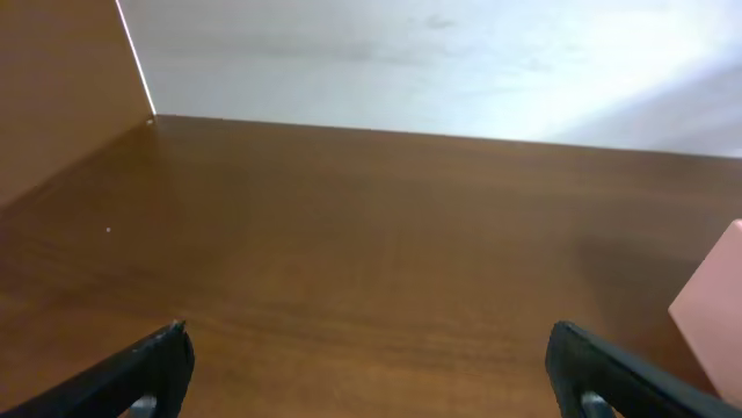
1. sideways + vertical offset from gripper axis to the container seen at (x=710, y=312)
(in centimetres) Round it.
25 centimetres to the right, 12 centimetres down.
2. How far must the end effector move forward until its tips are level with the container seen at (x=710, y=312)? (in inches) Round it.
Approx. 6 inches.
